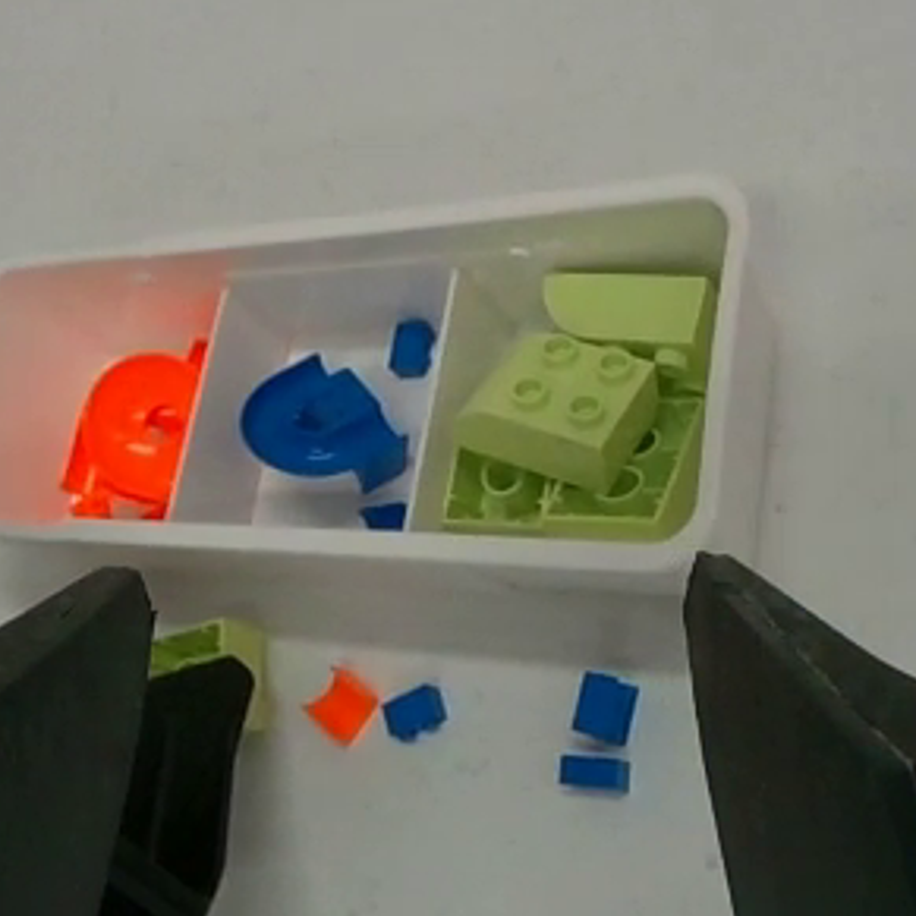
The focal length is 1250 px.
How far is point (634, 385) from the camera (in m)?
0.310
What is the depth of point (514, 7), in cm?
43.7
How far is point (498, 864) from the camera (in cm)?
32.8
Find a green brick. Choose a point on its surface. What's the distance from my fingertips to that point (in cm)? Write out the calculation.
Where the fingertips would meet: at (416, 589), depth ≈ 14.9 cm
Green brick: at (568, 404), depth ≈ 30.6 cm
Ahead = object depth - fingertip depth = 30.6 - 14.9 = 15.7 cm
Right of the fingertips ≈ 3.2 cm
Down from the fingertips ≈ -2.5 cm
Straight-line distance = sqrt(ahead^2 + right^2 + down^2) = sqrt(15.7^2 + 3.2^2 + (-2.5)^2) = 16.2 cm
